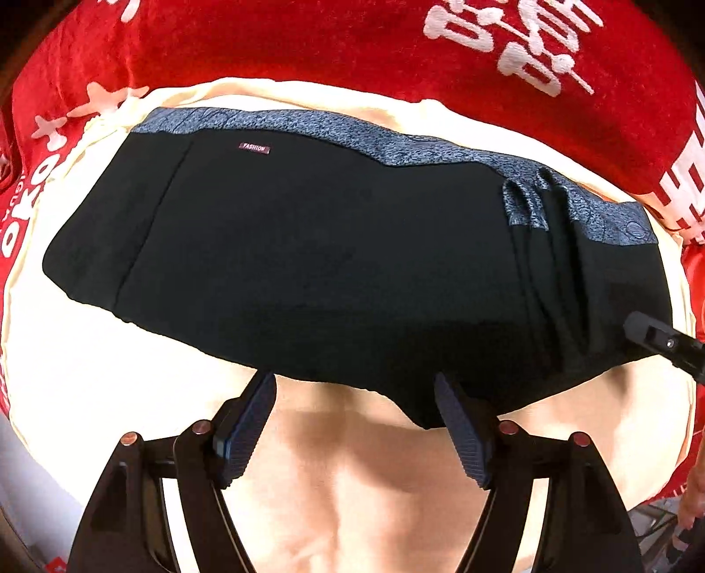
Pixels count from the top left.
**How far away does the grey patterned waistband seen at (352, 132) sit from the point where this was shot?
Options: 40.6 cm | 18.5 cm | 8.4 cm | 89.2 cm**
18.5 cm

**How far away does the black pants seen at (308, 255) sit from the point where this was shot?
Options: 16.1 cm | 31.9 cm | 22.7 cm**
16.1 cm

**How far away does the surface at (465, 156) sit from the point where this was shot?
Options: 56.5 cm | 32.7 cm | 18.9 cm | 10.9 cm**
18.9 cm

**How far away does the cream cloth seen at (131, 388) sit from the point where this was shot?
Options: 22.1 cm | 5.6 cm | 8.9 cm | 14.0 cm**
14.0 cm

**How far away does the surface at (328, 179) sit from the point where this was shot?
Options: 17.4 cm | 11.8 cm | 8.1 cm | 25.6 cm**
17.4 cm

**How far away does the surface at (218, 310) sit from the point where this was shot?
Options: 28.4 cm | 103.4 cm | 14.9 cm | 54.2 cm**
14.9 cm

